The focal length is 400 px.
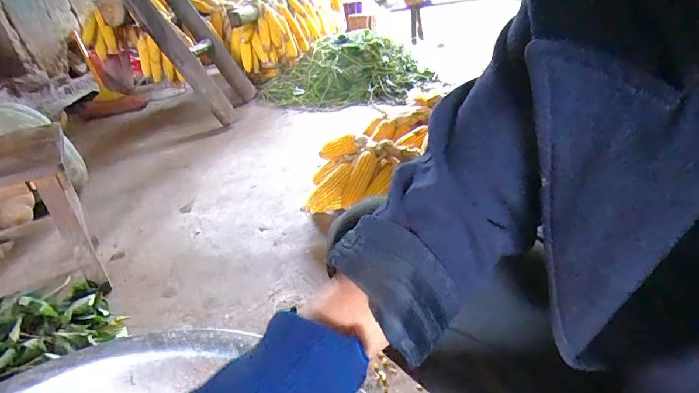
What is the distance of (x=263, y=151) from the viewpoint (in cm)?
162.7

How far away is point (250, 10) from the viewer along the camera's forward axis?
7.423ft

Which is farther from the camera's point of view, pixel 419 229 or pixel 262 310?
pixel 262 310

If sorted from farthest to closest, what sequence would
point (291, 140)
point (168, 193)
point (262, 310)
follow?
point (291, 140) > point (168, 193) > point (262, 310)

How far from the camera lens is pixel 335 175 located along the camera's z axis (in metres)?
1.069

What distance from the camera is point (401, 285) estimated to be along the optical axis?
25.5 cm

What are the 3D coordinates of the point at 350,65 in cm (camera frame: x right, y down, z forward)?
(0.5, -76.0, 231.6)

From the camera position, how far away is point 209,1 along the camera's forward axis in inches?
92.73

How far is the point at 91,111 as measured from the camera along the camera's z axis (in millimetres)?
1970

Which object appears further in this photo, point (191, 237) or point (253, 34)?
point (253, 34)

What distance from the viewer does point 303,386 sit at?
0.223 meters

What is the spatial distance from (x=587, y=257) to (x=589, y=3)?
12.1 centimetres

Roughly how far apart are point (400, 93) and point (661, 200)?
6.914 ft

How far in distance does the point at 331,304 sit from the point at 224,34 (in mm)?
2678

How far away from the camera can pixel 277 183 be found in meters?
1.326

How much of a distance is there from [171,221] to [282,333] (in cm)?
104.7

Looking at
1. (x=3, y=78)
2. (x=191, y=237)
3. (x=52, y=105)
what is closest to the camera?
(x=191, y=237)

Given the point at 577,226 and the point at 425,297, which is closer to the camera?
the point at 577,226

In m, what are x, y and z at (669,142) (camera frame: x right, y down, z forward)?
(0.128, -0.022, 0.159)

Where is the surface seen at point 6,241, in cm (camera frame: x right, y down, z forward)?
(-83.9, 11.1, 97.2)

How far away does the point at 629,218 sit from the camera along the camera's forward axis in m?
0.179

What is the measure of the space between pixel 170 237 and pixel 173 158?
548 mm

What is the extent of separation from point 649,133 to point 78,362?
652 mm
